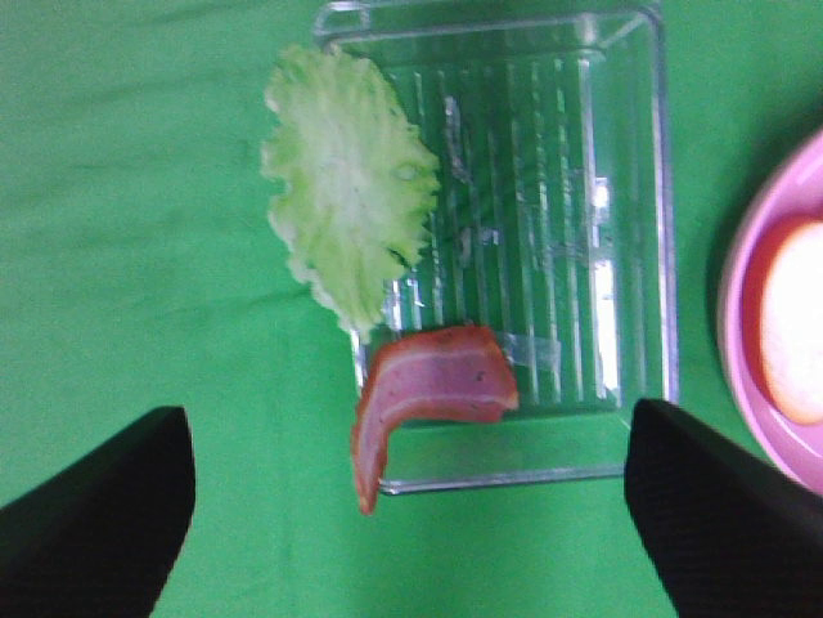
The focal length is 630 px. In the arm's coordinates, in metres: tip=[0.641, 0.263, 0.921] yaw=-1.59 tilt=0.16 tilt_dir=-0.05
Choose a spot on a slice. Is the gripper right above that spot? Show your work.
Slice: pixel (450, 374)
Going straight down, the gripper lands at: (399, 269)
Error right in the picture: about 0.026 m
Error up in the picture: about -0.051 m
Picture right, in the arm's axes = (cos(yaw), sin(yaw)) = (cos(-1.59), sin(-1.59)) = (-0.019, -1.000)
Picture up, in the arm's axes = (-sin(yaw), cos(yaw)) = (1.000, -0.019)
Move = error right * picture right + error up * picture up = 0.026 * (-0.019, -1.000) + (-0.051) * (1.000, -0.019) = (-0.051, -0.025) m
Goal = tip + move = (0.641, 0.263) + (-0.051, -0.025) = (0.590, 0.238) m
Distance to move = sqrt((-0.051)^2 + (-0.025)^2) = 0.057 m
Lined up (within 0.02 m)? 0.057 >= 0.02, so no
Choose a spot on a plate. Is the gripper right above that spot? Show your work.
Plate: pixel (792, 192)
Going straight down, the gripper lands at: (399, 269)
Error right in the picture: about 0.177 m
Error up in the picture: about 0.039 m
Picture right, in the arm's axes = (cos(yaw), sin(yaw)) = (cos(-1.59), sin(-1.59)) = (-0.019, -1.000)
Picture up, in the arm's axes = (-sin(yaw), cos(yaw)) = (1.000, -0.019)
Move = error right * picture right + error up * picture up = 0.177 * (-0.019, -1.000) + 0.039 * (1.000, -0.019) = (0.036, -0.178) m
Goal = tip + move = (0.641, 0.263) + (0.036, -0.178) = (0.677, 0.085) m
Distance to move = sqrt(0.036^2 + (-0.178)^2) = 0.182 m
Lined up (within 0.02 m)? 0.182 >= 0.02, so no
